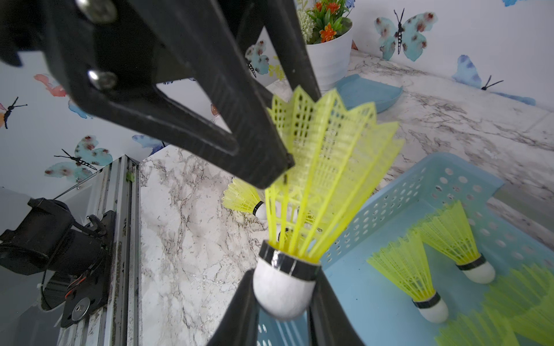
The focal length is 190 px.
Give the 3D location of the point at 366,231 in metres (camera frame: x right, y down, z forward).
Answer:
(0.115, 0.073, 0.254)

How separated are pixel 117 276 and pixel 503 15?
30.04 inches

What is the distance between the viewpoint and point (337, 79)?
0.482 m

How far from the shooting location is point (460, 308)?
0.205 meters

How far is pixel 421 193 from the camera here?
27.1 cm

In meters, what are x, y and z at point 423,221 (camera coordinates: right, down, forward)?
(0.167, 0.053, 0.223)

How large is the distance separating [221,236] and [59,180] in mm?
546

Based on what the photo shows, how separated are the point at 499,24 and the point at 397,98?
167 millimetres

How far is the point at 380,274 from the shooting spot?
0.791ft

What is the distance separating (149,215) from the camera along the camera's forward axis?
0.414 metres

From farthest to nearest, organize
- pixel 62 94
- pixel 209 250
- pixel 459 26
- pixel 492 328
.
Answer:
1. pixel 62 94
2. pixel 459 26
3. pixel 209 250
4. pixel 492 328

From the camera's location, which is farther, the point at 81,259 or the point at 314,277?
the point at 81,259

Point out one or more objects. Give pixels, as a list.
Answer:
- held shuttlecock (324, 167)

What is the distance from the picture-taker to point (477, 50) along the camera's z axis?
35.5 centimetres

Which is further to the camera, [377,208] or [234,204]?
[234,204]

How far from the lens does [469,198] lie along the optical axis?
0.217m

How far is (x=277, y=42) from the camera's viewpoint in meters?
0.085

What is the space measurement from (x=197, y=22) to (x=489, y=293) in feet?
1.076
